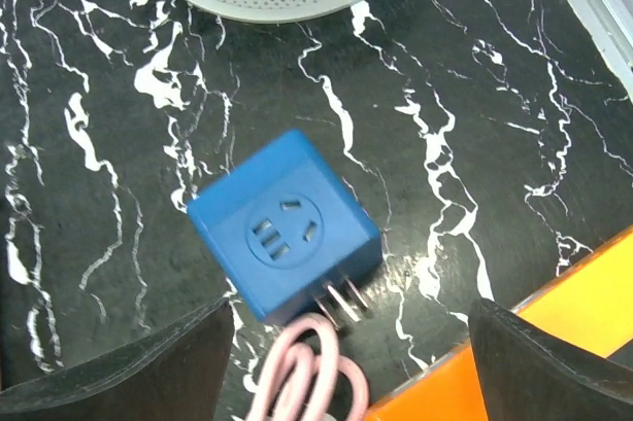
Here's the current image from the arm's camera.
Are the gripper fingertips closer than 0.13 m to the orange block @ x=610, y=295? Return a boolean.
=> True
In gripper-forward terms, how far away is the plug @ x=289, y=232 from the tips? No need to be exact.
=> That'd be 0.04 m.
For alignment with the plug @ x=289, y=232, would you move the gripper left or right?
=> Left, I think.
